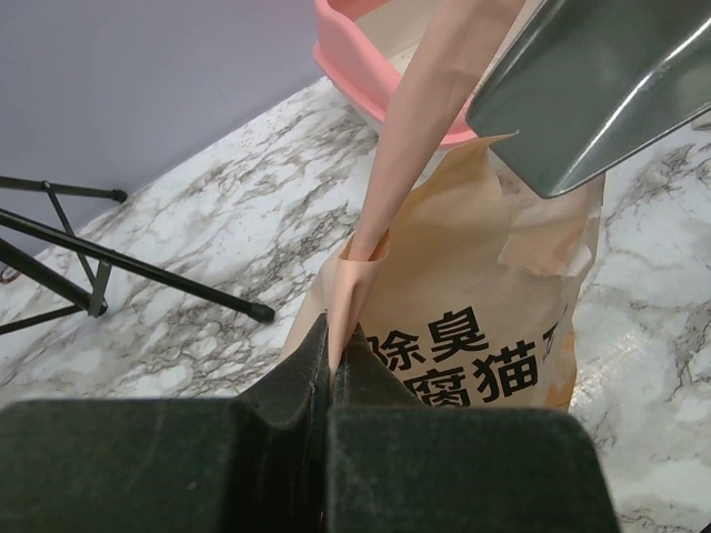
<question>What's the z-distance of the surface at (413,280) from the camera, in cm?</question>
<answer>~15.9 centimeters</answer>
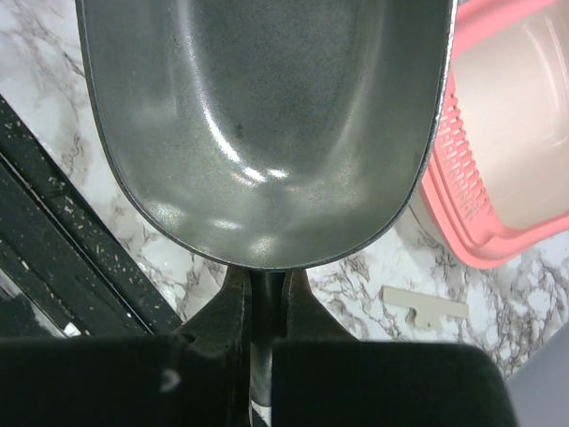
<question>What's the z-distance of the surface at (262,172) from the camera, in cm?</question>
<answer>~12.3 centimeters</answer>
